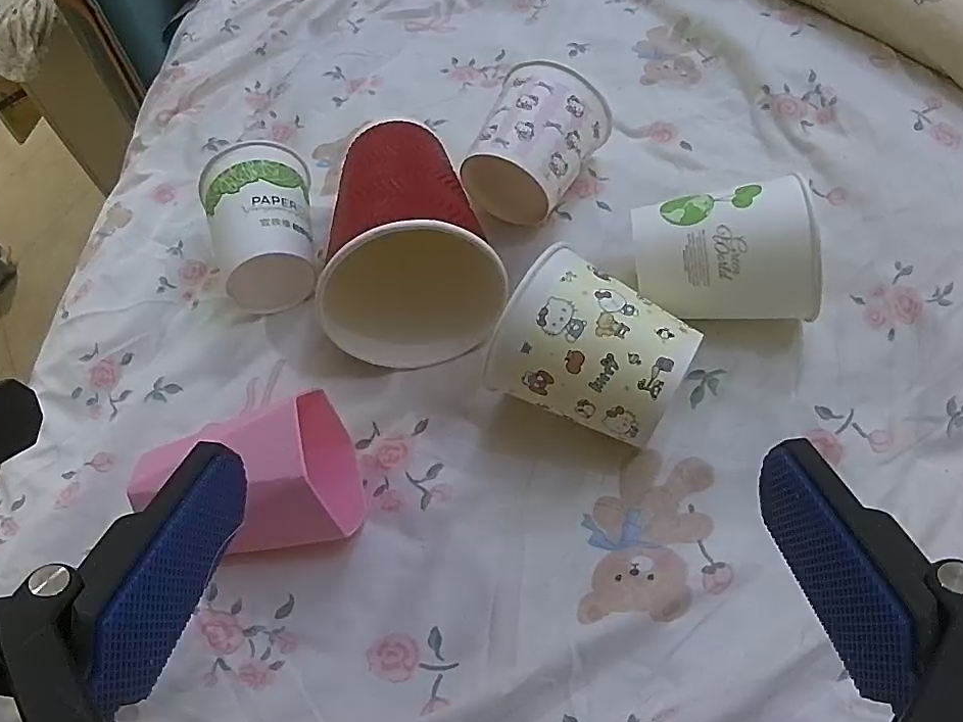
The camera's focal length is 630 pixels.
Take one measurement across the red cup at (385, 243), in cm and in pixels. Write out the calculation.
Real size ≈ 11.8 cm
Endpoints: (343, 158), (444, 359)
Size in the image = √((444 - 343)² + (359 - 158)²) = 225 px
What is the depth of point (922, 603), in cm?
5.9
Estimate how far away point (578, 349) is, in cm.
23.1
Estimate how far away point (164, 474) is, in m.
0.23
